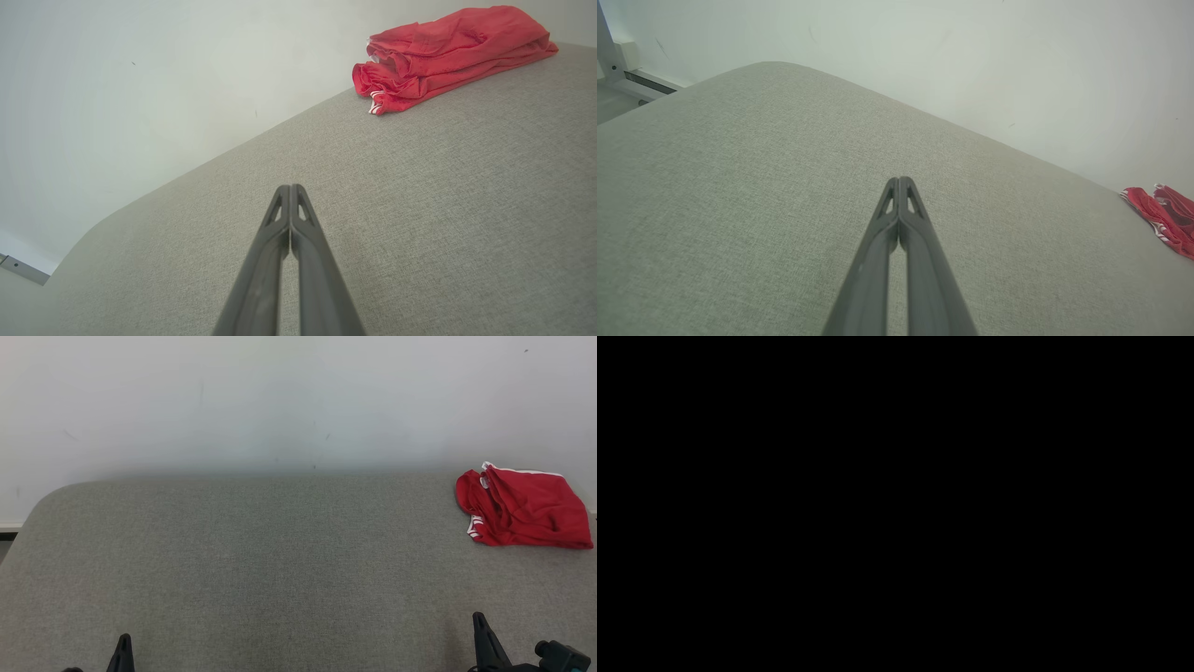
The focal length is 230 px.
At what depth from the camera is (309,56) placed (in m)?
0.550

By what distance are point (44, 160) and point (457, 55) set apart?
1090 millimetres

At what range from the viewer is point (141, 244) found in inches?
13.34

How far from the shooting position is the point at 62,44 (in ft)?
1.663

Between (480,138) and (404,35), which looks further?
(404,35)

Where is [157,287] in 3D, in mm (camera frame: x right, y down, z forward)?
(-164, 118, 259)

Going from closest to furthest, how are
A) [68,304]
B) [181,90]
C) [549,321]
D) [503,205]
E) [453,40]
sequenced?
[549,321], [503,205], [453,40], [68,304], [181,90]

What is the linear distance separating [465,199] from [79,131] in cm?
90.9

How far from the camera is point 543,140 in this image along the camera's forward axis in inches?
7.12

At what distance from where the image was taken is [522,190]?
162 mm

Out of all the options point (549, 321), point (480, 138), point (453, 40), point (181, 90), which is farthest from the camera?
point (181, 90)

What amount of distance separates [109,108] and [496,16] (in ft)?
2.685

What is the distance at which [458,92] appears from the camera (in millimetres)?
269

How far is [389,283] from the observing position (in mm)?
164

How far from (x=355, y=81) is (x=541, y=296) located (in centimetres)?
36.2

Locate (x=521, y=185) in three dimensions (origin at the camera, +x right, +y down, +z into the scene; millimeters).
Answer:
(163, 0, 164)

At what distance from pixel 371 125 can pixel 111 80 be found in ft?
2.148

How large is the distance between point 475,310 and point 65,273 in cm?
62.3

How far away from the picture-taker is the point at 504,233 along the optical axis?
0.494 feet

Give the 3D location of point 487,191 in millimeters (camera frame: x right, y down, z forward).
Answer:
(143, 5, 173)

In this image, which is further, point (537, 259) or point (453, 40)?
point (453, 40)

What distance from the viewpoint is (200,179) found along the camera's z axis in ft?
1.400

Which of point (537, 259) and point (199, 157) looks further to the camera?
point (199, 157)
